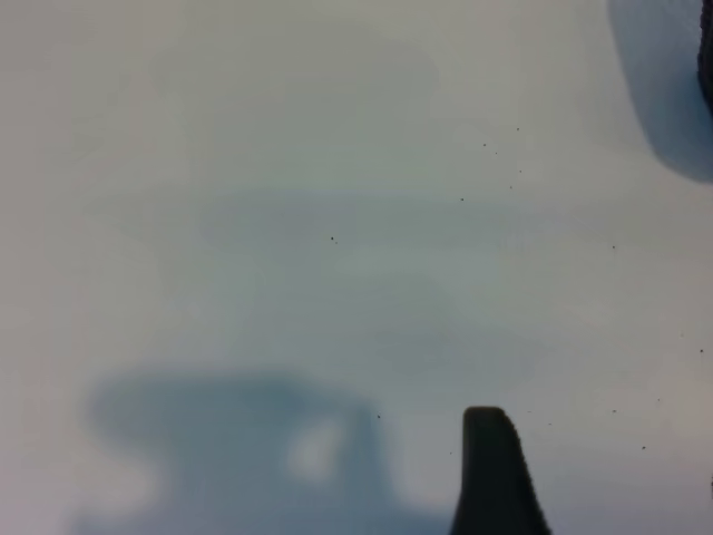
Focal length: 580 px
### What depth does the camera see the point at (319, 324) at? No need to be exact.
336 millimetres.

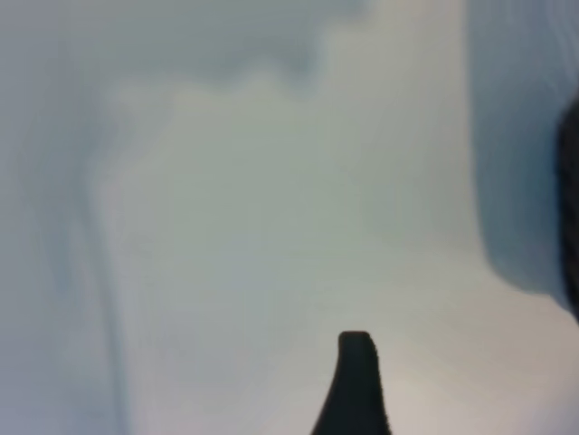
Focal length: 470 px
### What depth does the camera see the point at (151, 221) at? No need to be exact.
307 millimetres.

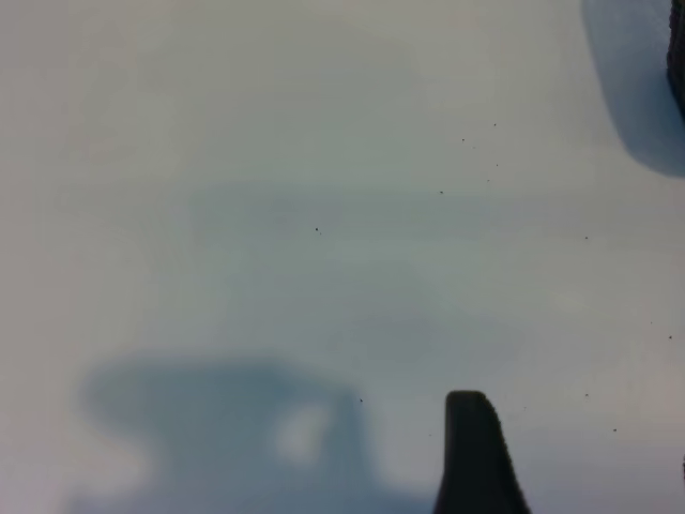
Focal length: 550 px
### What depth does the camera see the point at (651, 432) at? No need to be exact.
306 millimetres.

